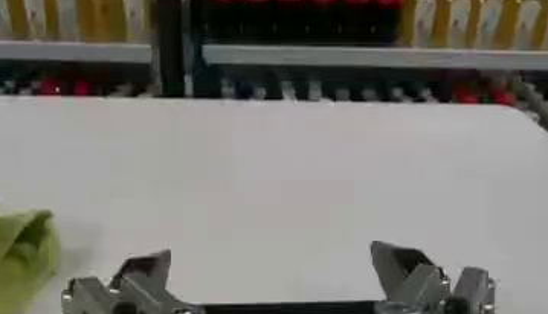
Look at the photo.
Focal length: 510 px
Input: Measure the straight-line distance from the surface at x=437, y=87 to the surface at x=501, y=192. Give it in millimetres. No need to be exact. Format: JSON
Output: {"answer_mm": 916}
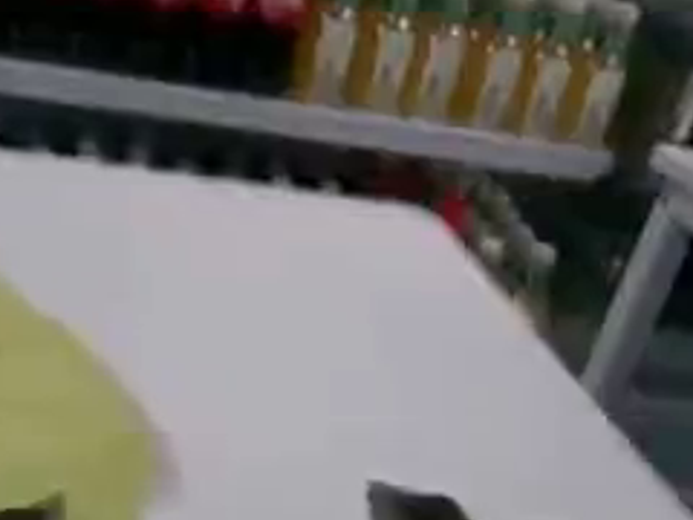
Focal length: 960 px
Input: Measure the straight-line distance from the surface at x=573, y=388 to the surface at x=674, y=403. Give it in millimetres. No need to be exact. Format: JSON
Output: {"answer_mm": 1908}
